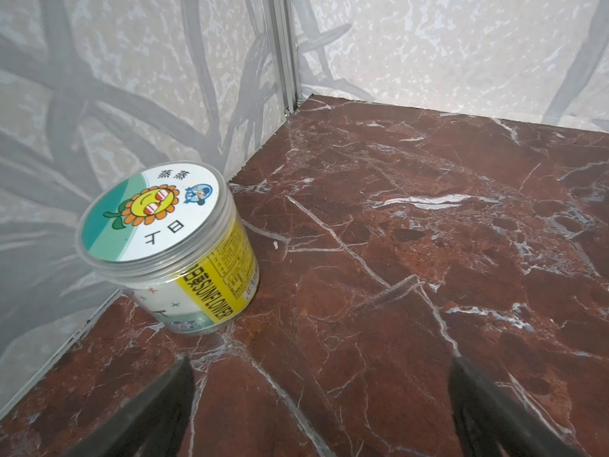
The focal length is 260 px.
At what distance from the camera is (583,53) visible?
0.274 metres

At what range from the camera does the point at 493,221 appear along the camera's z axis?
226 millimetres

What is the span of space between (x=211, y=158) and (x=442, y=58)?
1.113 feet

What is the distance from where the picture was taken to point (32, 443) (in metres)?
0.163

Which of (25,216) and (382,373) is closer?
(382,373)

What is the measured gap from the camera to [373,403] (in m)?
0.152

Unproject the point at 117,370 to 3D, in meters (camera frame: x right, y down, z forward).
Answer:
(-0.128, 0.091, 0.184)

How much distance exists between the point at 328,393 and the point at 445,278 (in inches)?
4.75

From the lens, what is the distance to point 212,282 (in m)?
0.162

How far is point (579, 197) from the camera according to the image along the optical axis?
233 mm

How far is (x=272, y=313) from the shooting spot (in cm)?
19.6

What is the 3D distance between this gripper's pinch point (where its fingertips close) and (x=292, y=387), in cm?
8.2

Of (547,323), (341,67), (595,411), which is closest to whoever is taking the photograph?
(595,411)

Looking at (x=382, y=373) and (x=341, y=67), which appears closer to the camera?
(x=382, y=373)

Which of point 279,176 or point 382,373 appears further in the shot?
point 279,176

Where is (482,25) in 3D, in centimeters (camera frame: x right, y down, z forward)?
(21.9, -23.3, 29.9)

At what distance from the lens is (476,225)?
0.741 ft

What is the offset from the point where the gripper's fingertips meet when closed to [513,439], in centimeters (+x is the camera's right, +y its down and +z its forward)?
(4.6, -0.1, -3.5)

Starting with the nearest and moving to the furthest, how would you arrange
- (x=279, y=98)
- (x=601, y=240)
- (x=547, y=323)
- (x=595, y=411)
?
(x=595, y=411) < (x=547, y=323) < (x=601, y=240) < (x=279, y=98)

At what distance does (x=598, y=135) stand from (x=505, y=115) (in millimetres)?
102

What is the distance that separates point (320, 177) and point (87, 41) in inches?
8.84

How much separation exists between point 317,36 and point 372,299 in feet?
1.249

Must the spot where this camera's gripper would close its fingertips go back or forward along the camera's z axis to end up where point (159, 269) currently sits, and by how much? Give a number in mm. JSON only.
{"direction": "forward", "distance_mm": 39}

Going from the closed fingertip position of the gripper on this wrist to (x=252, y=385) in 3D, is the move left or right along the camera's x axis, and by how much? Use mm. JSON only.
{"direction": "left", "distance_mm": 39}

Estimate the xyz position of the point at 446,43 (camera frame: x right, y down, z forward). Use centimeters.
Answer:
(18.8, -22.8, 32.5)

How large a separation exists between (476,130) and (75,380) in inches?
17.98

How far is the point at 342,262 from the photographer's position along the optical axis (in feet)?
0.713
